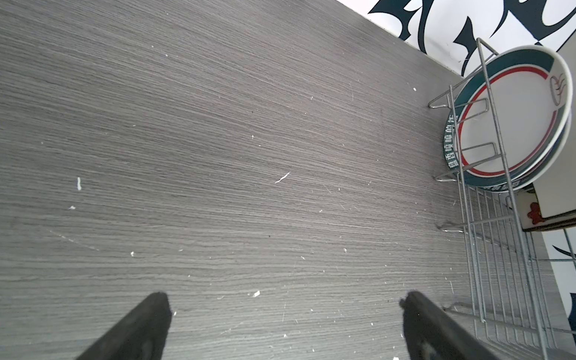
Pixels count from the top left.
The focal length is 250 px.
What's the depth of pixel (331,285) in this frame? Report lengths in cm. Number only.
29.1
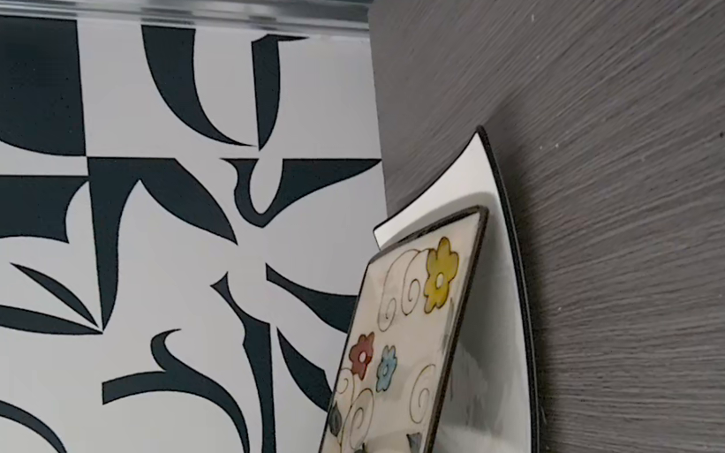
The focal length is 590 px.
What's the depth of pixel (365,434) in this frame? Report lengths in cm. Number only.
42.0
